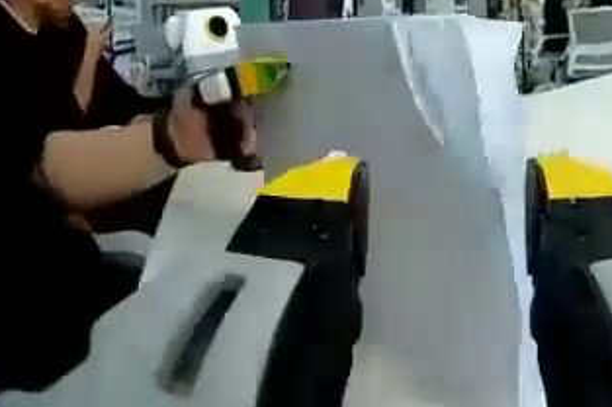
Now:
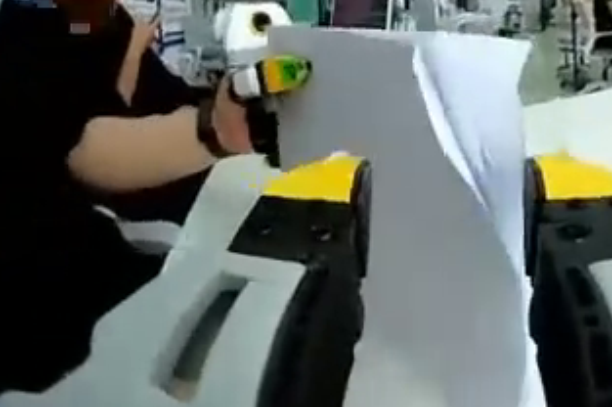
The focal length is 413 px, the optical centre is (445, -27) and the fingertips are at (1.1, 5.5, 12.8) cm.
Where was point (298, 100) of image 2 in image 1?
[277, 103]
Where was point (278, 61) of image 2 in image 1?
[255, 63]
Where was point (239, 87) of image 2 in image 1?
[207, 93]
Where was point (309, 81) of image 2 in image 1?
[289, 82]
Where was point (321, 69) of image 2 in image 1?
[301, 69]
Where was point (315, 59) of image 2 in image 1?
[294, 59]
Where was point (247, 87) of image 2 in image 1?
[216, 92]
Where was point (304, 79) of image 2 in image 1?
[282, 80]
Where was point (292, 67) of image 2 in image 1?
[271, 68]
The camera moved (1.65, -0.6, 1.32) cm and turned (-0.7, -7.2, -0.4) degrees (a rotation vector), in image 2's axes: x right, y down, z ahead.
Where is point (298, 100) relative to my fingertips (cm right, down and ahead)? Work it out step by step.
Same point in image 1: (277, 103)
Lens distortion: too large to triangulate
Estimated depth ≈ 29.3 cm
Right of the camera ≈ -11.3 cm
Down from the camera ≈ 9.8 cm
Offset = (right, down, depth) - fingertips = (-11.3, 9.8, 29.3) - (1.1, 5.5, 12.8) = (-12.4, 4.3, 16.5) cm
Between the fingers? no
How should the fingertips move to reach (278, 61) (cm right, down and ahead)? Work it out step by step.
Same point in image 1: (255, 63)
Lens distortion: too large to triangulate
Estimated depth ≈ 28.0 cm
Right of the camera ≈ -12.2 cm
Down from the camera ≈ 6.4 cm
Offset = (right, down, depth) - fingertips = (-12.2, 6.4, 28.0) - (1.1, 5.5, 12.8) = (-13.3, 0.9, 15.2) cm
Between the fingers? no
